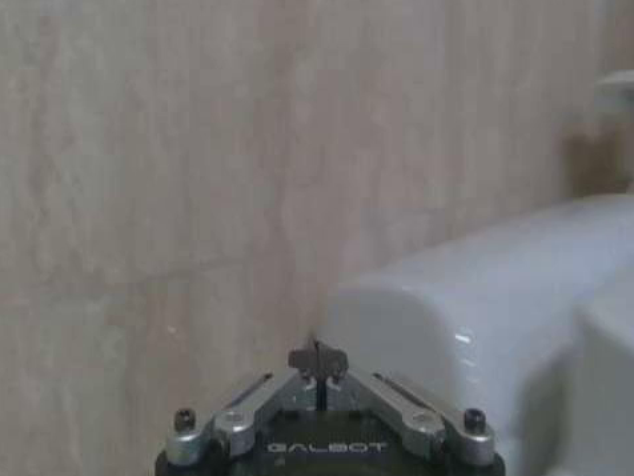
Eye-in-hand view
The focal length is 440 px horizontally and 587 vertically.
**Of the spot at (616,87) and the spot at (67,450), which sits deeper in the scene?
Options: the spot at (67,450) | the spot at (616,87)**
the spot at (616,87)

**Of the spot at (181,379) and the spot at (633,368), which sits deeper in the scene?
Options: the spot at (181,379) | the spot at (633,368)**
the spot at (181,379)

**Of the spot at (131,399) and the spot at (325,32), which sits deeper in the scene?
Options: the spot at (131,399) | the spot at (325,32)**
the spot at (325,32)

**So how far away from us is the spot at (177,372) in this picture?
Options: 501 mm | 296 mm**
296 mm

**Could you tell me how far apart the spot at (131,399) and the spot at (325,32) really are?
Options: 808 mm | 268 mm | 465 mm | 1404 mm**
268 mm

